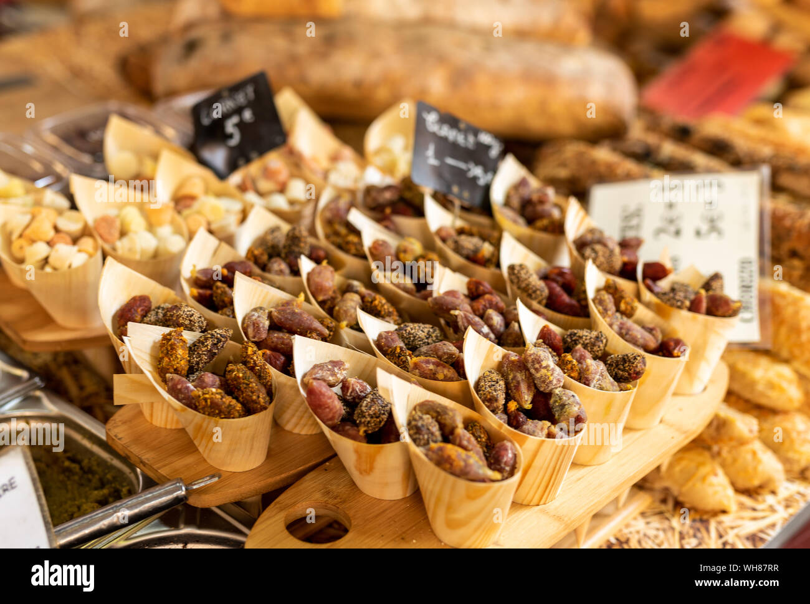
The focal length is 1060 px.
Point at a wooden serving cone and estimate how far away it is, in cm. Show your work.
Pixel: (451, 491)
Edges: (381, 369), (491, 543)
Span in the image = √((491 − 381)² + (543 − 369)²) = 206 px
Actual span ≈ 10.8 cm
Distance = focal length × actual span ÷ span in the image = 1060 × 10.8 ÷ 206 = 55.6 cm
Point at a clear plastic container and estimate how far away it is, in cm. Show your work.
Pixel: (89, 133)
Edges: (29, 138), (173, 126)
Span in the image = √((173 − 29)² + (138 − 126)²) = 144 px
Actual span ≈ 11.7 cm
Distance = focal length × actual span ÷ span in the image = 1060 × 11.7 ÷ 144 = 86.1 cm
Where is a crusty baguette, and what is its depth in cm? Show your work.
Pixel: (404, 72)
Edges: (124, 64), (635, 96)
Span in the image = √((635 − 124)² + (96 − 64)²) = 512 px
Actual span ≈ 45.3 cm
Distance = focal length × actual span ÷ span in the image = 1060 × 45.3 ÷ 512 = 93.8 cm
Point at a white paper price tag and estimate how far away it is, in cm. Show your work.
Pixel: (693, 229)
Edges: (596, 185), (758, 266)
Span in the image = √((758 − 596)² + (266 − 185)²) = 181 px
Actual span ≈ 13.4 cm
Distance = focal length × actual span ÷ span in the image = 1060 × 13.4 ÷ 181 = 78.5 cm
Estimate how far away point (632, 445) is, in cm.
62.5
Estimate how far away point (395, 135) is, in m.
0.830
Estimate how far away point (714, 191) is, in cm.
79.3
